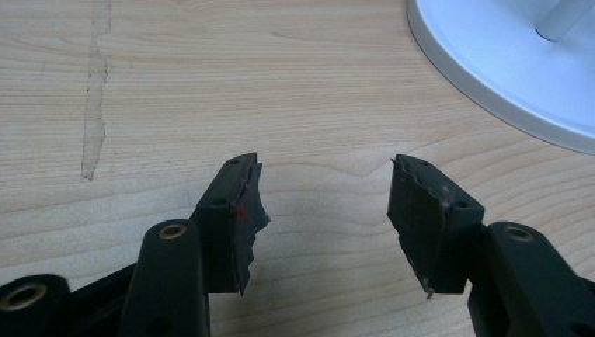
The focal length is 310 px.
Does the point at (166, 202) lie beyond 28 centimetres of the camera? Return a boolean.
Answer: false
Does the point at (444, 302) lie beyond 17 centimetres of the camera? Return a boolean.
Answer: false
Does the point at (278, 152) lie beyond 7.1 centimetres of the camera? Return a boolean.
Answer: true
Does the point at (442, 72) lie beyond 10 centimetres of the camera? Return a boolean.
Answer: true
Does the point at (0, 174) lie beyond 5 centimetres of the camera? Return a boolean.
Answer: true
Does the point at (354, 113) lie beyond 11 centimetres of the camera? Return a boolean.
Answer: true
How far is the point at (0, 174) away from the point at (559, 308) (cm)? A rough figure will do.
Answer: Approximately 18 centimetres.
